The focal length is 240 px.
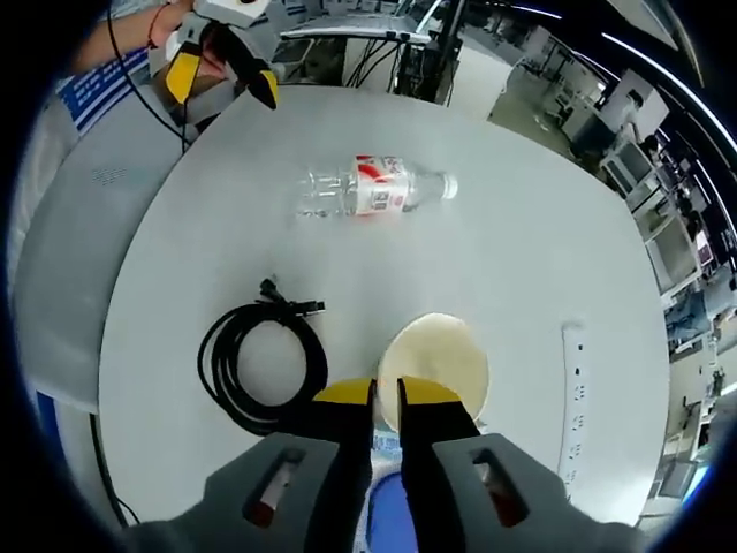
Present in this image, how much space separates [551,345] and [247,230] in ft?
1.196

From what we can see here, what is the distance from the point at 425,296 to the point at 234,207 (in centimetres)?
22.9

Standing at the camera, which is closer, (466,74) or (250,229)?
(250,229)

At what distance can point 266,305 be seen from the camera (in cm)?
18.6

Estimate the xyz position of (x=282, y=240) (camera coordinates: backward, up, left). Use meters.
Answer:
(-0.227, 0.027, 0.098)

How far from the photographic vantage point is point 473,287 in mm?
241

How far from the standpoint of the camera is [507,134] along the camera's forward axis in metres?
0.431

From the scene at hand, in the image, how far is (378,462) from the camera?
5.73 inches

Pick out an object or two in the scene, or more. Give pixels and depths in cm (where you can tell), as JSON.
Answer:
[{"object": "bottle", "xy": [374, 192], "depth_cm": 21.8}, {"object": "cup", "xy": [434, 360], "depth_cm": 13.3}, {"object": "strip", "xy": [576, 398]}, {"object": "cable", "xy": [256, 360]}]

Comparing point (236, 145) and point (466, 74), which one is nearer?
point (236, 145)

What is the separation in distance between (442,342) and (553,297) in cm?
22.0

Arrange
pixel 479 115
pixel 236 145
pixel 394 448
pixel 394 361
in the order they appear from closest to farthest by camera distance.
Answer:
1. pixel 394 361
2. pixel 394 448
3. pixel 236 145
4. pixel 479 115

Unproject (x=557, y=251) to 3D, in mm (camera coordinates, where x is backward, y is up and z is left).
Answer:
(-294, 23, -263)

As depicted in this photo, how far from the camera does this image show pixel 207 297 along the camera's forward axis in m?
0.187

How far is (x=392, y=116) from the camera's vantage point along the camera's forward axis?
0.364 metres

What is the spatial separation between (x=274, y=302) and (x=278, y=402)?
0.086 metres

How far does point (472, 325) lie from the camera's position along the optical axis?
0.222 meters

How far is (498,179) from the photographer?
335 mm
